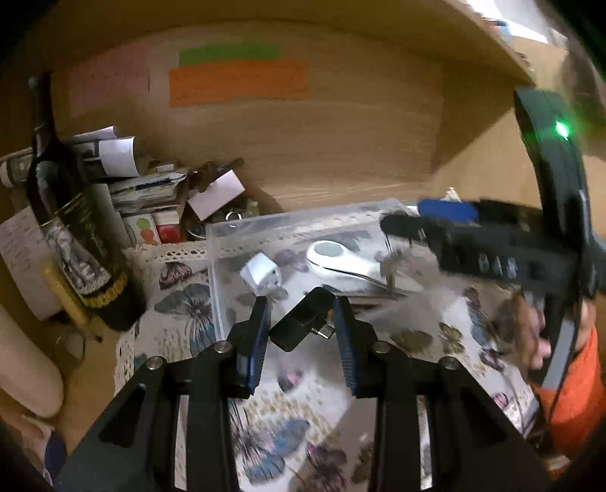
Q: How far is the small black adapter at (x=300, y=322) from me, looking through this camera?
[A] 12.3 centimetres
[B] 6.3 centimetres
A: [A] 12.3 centimetres
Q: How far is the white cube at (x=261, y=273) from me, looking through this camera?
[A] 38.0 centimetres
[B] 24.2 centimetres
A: [B] 24.2 centimetres
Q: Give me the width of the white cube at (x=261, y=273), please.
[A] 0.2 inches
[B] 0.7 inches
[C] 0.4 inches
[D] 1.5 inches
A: [D] 1.5 inches
